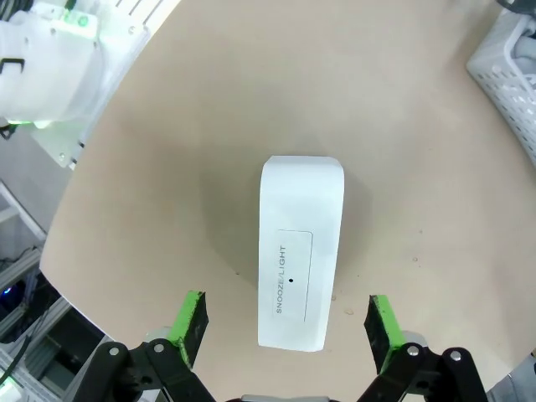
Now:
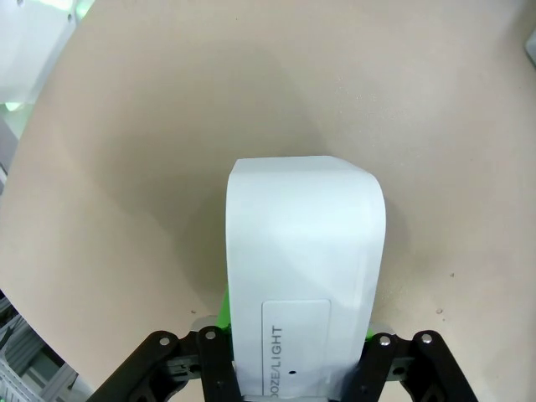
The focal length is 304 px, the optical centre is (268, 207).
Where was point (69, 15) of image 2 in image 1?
[94, 42]
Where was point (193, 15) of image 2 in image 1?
[229, 61]
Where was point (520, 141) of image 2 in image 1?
[462, 134]
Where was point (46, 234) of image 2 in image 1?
[109, 228]
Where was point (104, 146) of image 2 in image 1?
[165, 156]
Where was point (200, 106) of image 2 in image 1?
[240, 127]
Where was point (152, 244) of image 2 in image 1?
[206, 226]
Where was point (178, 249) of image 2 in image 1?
[227, 227]
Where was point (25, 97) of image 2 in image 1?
[60, 114]
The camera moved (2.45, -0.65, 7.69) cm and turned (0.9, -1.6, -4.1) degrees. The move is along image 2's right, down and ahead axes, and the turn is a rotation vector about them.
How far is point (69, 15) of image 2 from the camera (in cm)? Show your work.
Match in image 1: (94, 42)
Lens distortion: too large to triangulate
Estimated depth ~ 24.7 cm
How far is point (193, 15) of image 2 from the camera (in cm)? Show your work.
Match in image 1: (229, 61)
Lens distortion: too large to triangulate
Estimated depth ~ 13.5 cm
